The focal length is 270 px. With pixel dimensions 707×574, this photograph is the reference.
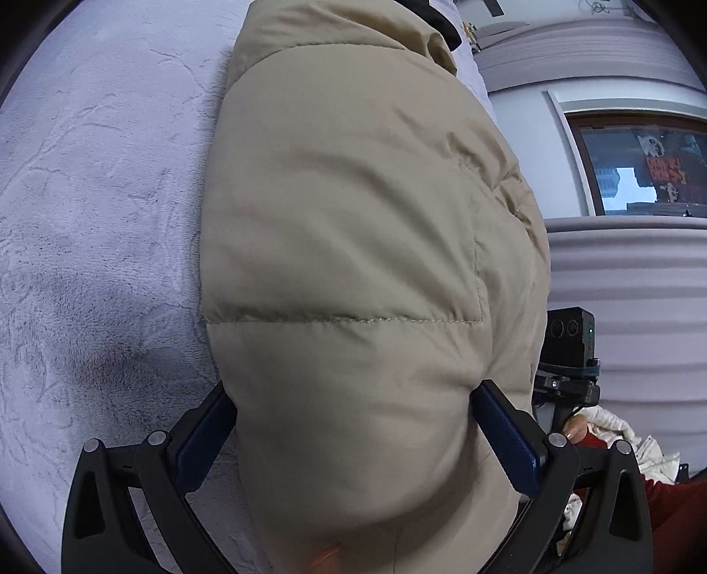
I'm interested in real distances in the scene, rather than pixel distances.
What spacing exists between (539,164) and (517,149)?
144 millimetres

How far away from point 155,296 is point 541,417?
289mm

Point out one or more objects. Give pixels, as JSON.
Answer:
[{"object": "window", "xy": [640, 171]}, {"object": "lilac plush blanket", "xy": [96, 199]}, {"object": "beige puffer jacket", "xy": [353, 210]}]

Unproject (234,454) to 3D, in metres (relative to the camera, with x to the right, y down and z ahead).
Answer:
(-0.061, 0.077, 0.112)

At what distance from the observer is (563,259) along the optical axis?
0.879m

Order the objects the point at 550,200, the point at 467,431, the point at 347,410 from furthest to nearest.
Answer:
the point at 550,200, the point at 467,431, the point at 347,410

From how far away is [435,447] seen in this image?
0.286 ft

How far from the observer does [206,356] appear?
0.359 ft

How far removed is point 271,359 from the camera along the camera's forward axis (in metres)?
0.079

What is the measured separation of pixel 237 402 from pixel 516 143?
1571 mm

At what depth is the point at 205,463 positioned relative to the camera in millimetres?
70

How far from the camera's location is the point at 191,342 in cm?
10.4

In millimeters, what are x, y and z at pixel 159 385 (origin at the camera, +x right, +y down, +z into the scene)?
(-84, 36, 91)

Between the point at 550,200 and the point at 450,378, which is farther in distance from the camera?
the point at 550,200

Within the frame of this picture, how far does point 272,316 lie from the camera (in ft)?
0.259

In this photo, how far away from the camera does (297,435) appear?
0.258 feet

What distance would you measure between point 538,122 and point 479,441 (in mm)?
1617

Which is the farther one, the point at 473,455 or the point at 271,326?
the point at 473,455
